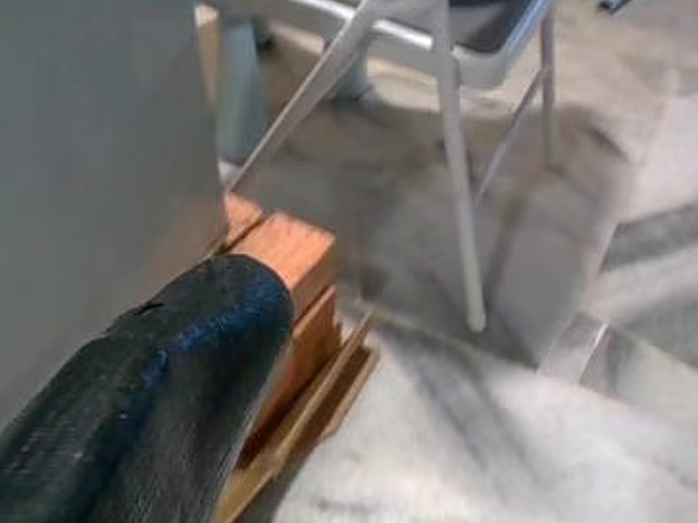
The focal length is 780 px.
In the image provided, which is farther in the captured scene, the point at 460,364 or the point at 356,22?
the point at 460,364

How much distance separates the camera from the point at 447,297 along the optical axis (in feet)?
3.49

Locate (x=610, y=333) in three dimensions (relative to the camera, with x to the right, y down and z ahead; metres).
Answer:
(0.354, 0.098, 1.021)

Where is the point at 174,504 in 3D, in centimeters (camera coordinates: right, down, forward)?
(-1.6, 2.2, 7.3)

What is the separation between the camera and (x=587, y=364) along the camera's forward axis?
0.99 m

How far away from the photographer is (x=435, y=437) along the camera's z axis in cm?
91.3

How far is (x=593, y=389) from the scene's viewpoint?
959 mm

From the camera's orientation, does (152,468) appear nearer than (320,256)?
Yes

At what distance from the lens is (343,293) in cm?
106.6

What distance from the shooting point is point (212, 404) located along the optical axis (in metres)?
0.08

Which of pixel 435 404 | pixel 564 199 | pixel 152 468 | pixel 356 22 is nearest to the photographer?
pixel 152 468

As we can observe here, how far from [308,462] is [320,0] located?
0.50m

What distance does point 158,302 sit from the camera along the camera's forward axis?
0.09m

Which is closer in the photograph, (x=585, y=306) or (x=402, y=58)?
(x=402, y=58)

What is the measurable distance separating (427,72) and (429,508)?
0.47 m

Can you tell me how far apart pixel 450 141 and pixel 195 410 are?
0.78 meters

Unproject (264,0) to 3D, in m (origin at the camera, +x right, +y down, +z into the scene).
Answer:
(-0.088, -0.277, 0.851)

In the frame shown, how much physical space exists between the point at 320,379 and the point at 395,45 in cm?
39.3

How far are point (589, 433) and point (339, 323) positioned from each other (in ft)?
1.09

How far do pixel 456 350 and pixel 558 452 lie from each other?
18.5cm

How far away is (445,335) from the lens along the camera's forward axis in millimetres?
1017

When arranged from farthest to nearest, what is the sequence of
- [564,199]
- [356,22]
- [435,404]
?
[564,199] → [435,404] → [356,22]

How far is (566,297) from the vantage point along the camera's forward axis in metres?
1.06
